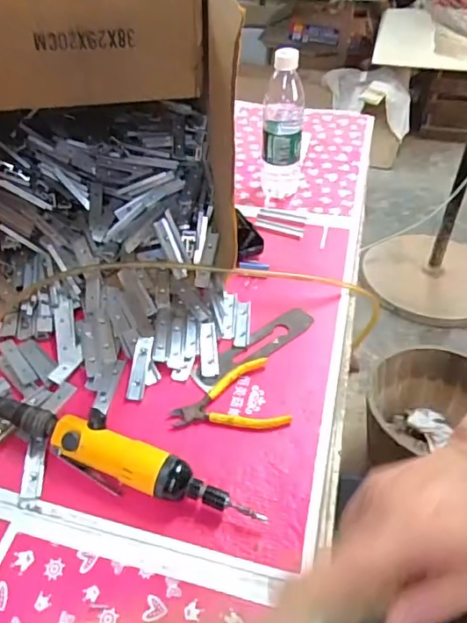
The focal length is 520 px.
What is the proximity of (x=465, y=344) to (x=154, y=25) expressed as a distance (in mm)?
1164

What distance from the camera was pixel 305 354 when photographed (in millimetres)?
623

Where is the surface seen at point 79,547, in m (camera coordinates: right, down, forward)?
(-0.137, 0.209, 0.467)

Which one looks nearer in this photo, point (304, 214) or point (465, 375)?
point (304, 214)

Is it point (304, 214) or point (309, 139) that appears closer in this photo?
point (304, 214)

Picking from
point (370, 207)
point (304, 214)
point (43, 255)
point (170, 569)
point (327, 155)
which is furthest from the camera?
point (370, 207)

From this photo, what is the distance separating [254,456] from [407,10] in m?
2.402

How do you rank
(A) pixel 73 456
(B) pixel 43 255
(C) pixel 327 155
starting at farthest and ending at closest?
1. (C) pixel 327 155
2. (B) pixel 43 255
3. (A) pixel 73 456

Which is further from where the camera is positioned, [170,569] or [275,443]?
[275,443]

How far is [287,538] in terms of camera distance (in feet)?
1.550

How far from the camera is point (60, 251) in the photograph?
0.696 meters

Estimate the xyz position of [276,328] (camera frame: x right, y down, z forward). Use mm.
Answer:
(52, 20, 649)

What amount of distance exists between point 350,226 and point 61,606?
0.606 m

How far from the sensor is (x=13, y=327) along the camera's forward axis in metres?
0.644

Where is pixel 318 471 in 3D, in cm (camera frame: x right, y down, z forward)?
(8.1, 15.3, 51.8)

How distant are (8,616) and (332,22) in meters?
2.261

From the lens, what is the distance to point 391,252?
5.358 ft

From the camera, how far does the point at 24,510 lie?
489mm

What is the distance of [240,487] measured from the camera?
0.507m

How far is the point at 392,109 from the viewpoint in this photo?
1.911 metres

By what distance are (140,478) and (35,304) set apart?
282 mm

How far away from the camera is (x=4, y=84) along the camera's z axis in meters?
0.576

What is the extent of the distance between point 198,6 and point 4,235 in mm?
381
